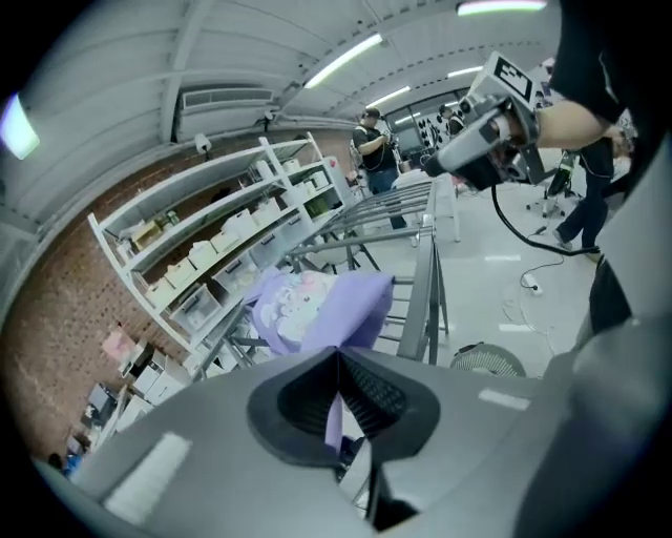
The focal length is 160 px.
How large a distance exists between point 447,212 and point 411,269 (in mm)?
1359

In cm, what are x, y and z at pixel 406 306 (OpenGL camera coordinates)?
(57.8, -30.6, -118.9)

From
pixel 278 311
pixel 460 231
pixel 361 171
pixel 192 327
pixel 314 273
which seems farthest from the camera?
pixel 361 171

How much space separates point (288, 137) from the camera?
8.415 ft

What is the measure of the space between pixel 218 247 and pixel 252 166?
1.472 m

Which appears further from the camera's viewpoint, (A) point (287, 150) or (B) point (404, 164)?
(A) point (287, 150)

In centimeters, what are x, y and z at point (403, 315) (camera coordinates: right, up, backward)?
(53.0, -36.6, -113.7)

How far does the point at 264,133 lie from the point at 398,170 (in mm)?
2404

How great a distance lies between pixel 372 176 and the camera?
5.835 feet

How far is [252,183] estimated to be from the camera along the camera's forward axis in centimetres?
207.1

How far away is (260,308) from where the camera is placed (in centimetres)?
32.5

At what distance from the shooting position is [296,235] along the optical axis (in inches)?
76.59

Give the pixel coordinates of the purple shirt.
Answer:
[320, 305]

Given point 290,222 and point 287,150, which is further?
point 287,150

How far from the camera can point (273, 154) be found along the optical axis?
1.690m

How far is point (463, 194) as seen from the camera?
7.508 ft

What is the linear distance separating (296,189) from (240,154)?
32.58 inches

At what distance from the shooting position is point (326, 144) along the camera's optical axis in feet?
11.204
